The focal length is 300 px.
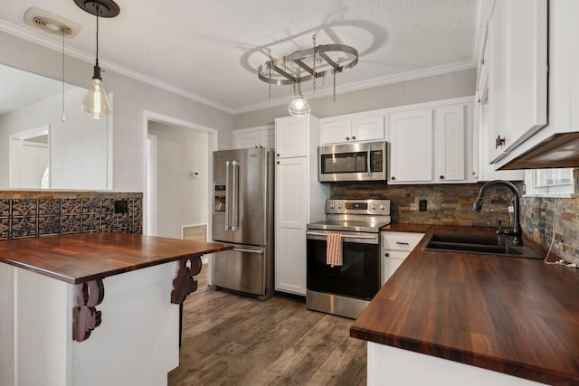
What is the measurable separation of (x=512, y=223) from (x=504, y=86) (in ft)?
7.46

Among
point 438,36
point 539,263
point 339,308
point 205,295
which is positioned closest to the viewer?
point 539,263

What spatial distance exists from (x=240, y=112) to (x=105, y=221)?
2365 millimetres

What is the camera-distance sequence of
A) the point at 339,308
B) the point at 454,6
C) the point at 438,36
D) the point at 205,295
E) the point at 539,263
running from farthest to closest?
the point at 205,295 > the point at 339,308 > the point at 438,36 > the point at 454,6 > the point at 539,263

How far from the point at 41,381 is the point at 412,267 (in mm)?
1871

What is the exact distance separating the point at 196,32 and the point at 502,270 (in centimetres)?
250

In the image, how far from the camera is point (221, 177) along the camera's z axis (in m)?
3.82

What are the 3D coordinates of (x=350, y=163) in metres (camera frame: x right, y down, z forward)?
(0.67, -0.33, 3.31)

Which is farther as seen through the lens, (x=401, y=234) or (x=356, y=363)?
(x=401, y=234)

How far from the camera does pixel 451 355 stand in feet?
2.06

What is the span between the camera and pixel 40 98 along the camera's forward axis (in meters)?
2.49

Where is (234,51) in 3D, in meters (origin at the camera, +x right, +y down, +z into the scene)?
(-0.48, -1.24, 2.66)

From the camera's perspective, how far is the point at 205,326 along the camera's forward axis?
9.07ft

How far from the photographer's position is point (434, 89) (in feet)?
10.0

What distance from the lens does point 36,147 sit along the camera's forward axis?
247 centimetres

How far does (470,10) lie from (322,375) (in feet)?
8.79

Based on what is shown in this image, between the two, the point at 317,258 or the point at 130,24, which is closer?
the point at 130,24

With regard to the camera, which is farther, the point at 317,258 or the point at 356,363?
the point at 317,258

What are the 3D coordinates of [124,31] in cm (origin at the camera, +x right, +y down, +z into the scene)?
(-127, -124, 231)

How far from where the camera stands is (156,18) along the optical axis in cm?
215

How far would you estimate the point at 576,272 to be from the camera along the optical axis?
1.18 metres

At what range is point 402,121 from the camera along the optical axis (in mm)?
3102

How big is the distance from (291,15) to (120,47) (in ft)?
4.98
